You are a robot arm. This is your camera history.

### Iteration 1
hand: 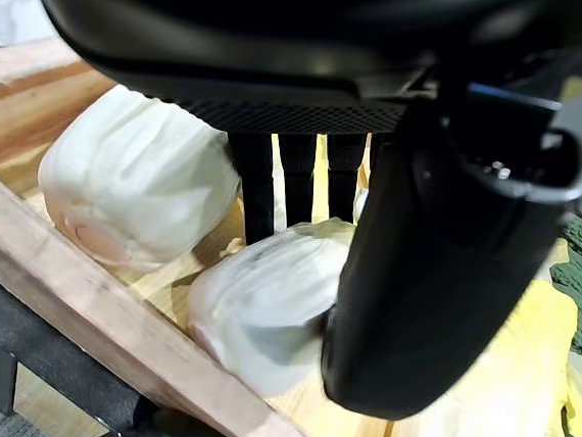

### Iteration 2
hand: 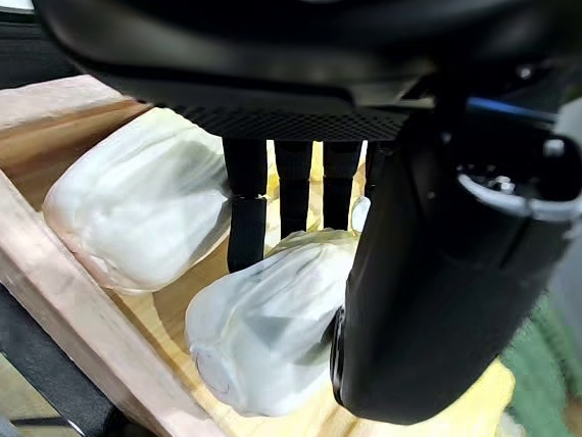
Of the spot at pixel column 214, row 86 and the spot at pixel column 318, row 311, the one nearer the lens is the spot at pixel column 214, row 86.
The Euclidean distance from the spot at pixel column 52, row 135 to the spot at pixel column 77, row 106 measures 1.6 centimeters.
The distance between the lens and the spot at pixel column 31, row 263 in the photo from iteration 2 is 12.6 centimeters.
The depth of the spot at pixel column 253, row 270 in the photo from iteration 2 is 11.8 centimeters.
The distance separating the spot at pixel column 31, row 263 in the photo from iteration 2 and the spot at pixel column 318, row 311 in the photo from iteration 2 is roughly 11.0 centimeters.
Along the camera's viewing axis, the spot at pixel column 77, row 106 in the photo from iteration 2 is 15.0 centimeters out.
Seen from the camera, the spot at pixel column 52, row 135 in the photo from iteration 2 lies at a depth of 14.9 centimeters.
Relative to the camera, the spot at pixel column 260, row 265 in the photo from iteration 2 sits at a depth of 11.9 centimeters.
